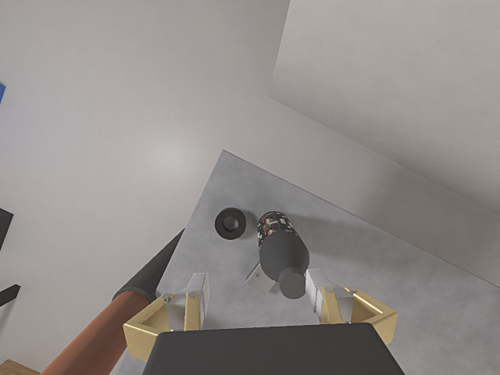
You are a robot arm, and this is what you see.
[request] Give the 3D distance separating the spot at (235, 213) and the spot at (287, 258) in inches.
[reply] 7
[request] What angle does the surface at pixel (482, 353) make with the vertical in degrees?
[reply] 90
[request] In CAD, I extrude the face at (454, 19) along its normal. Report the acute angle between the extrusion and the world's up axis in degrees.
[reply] 90
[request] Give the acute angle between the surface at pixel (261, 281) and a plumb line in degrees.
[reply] 90
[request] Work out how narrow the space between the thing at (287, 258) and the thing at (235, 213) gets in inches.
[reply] 1
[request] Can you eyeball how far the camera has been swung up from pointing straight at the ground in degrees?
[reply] 6
